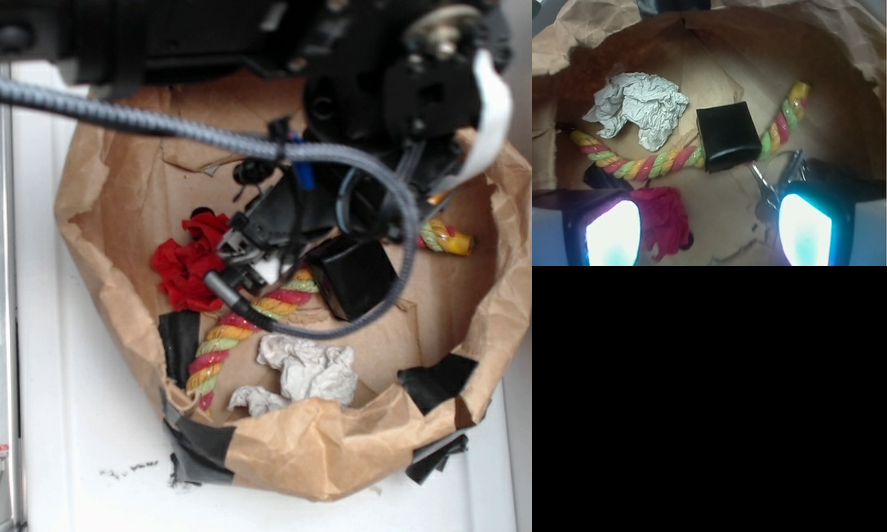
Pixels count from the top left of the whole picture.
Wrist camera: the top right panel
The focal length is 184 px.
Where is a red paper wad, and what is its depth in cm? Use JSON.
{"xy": [662, 219], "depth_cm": 13.4}
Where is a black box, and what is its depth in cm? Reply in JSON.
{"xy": [727, 136], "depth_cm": 13.1}
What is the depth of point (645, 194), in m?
0.139
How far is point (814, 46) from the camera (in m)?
0.110
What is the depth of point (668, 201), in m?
0.143
